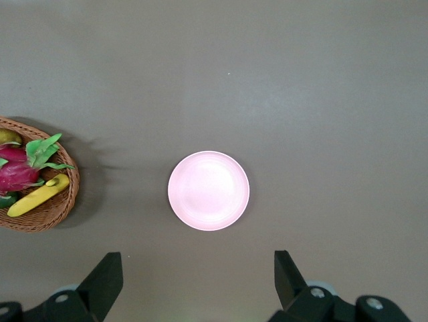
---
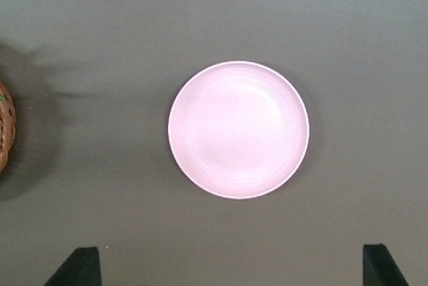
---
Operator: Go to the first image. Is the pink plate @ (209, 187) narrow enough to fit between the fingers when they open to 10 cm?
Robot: no
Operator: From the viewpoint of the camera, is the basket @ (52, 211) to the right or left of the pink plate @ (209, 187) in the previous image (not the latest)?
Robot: left
